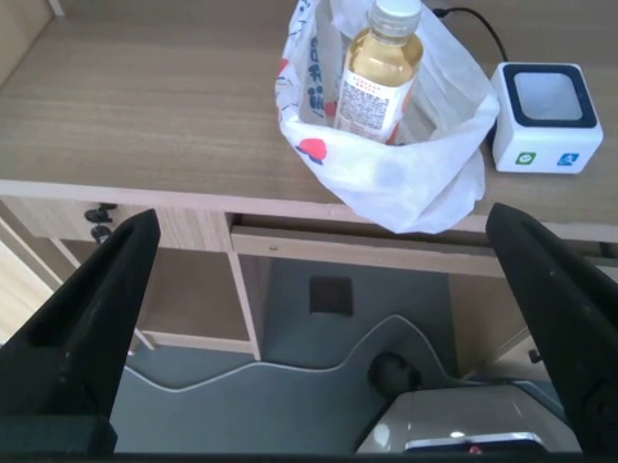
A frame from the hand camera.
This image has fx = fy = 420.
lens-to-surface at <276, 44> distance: 24.5 inches
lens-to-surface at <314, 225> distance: 22.3 inches
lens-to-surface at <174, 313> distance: 40.0 inches
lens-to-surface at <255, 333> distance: 36.1 inches
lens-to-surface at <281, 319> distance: 44.9 inches
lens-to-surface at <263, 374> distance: 41.8 inches
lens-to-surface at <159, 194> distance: 18.2 inches
